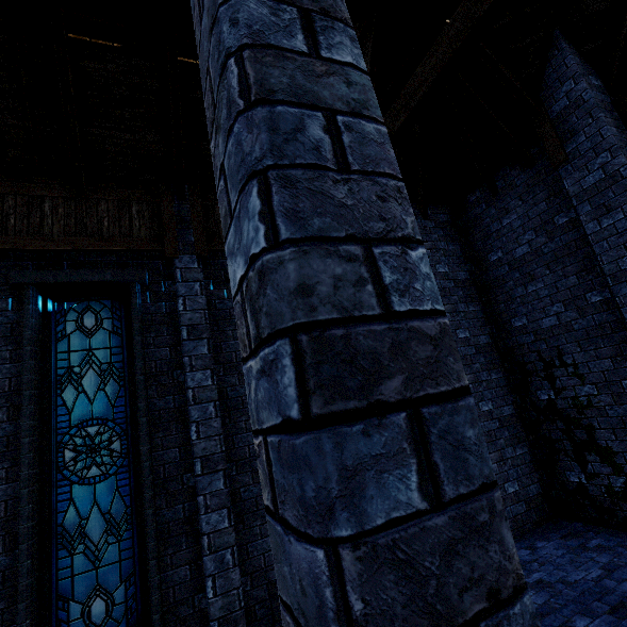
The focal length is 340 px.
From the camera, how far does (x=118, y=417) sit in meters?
4.94

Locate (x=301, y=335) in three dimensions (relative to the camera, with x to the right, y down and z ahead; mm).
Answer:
(-25, 48, 718)

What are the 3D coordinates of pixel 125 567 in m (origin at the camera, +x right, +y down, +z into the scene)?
(-2.51, 3.39, 4.42)

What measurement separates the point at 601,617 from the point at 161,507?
18.4ft

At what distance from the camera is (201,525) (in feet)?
14.7

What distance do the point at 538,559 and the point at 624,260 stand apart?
496cm

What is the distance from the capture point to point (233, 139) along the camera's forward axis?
935 millimetres

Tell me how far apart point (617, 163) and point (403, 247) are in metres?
6.76

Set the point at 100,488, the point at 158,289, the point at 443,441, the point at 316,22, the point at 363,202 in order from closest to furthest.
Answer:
the point at 443,441
the point at 363,202
the point at 316,22
the point at 100,488
the point at 158,289

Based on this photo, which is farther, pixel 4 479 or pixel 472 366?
pixel 472 366

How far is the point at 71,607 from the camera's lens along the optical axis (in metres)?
4.11

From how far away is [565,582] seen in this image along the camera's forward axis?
4.82 meters

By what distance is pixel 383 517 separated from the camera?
2.10 feet

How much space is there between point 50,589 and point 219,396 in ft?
9.90

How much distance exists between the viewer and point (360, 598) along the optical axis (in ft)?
1.95

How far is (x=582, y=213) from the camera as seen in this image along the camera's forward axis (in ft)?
19.4

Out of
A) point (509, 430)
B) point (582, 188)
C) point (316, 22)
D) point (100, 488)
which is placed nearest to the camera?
point (316, 22)

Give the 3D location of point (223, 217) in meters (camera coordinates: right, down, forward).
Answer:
(-0.30, -0.32, 1.13)

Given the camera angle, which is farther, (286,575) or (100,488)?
(100,488)

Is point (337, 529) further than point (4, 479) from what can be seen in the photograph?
No

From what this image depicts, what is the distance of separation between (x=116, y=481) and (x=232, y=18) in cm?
552

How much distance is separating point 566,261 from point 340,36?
23.2ft

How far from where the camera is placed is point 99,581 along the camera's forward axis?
428cm
